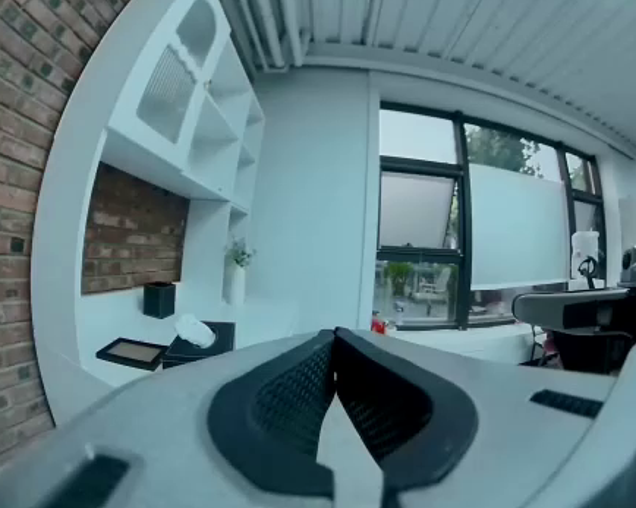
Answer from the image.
<question>camera to the point at (430, 122) distance pls</question>
<answer>In camera coordinates, the point at (430, 122) has a depth of 1.84 m.</answer>
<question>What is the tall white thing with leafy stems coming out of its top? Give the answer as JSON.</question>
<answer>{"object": "a vase holding a plant"}</answer>
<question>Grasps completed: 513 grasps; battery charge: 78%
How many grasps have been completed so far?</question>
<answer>513 grasps</answer>
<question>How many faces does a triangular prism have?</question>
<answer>Five faces</answer>
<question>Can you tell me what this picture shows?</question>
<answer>A wide-angle view over a gripper's dark fingers shows a room with white shelving against a brick wall and large windows looking outside.</answer>
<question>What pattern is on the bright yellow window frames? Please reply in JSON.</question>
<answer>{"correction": "The window frames are black, not bright yellow, and they look plain with no pattern."}</answer>
